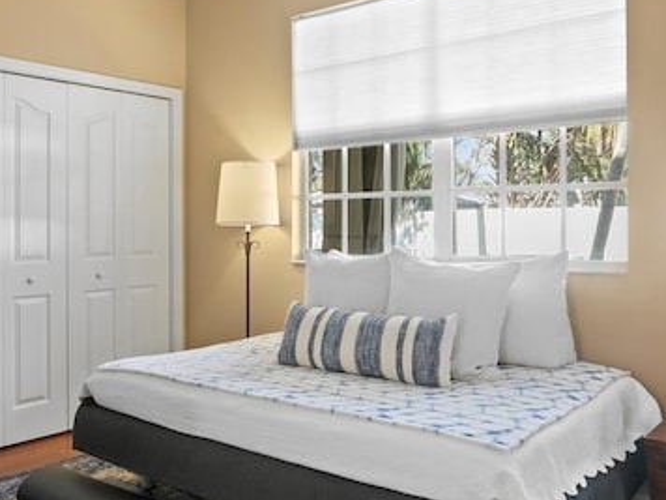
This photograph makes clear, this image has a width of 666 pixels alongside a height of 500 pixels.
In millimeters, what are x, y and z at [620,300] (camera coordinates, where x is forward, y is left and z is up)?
(2955, -1163, -203)

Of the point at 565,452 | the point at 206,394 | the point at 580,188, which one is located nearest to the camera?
the point at 565,452

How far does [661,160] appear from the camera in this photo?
2.84 meters

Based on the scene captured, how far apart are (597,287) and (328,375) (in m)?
1.18

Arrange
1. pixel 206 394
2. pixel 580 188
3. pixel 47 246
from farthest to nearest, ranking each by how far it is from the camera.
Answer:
pixel 47 246
pixel 580 188
pixel 206 394

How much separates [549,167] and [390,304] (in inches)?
37.5

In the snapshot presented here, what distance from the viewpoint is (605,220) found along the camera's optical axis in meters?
3.08

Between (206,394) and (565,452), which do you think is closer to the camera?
(565,452)

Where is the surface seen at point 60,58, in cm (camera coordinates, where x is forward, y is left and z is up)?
(394, 152, 107)

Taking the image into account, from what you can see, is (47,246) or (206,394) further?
(47,246)

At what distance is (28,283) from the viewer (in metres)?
3.85

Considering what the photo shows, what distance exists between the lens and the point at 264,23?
420 cm

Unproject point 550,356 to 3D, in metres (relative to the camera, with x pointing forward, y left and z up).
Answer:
(2.85, -0.85, -0.42)

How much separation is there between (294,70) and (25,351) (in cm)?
215

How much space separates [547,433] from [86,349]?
9.51ft

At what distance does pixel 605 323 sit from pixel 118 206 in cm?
278

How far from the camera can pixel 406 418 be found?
216cm

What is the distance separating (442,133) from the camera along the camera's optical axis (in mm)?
3472

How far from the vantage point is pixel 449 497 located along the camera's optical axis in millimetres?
1941

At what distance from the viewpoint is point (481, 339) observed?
2.77 m

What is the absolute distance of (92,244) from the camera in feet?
13.6

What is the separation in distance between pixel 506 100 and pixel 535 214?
53cm
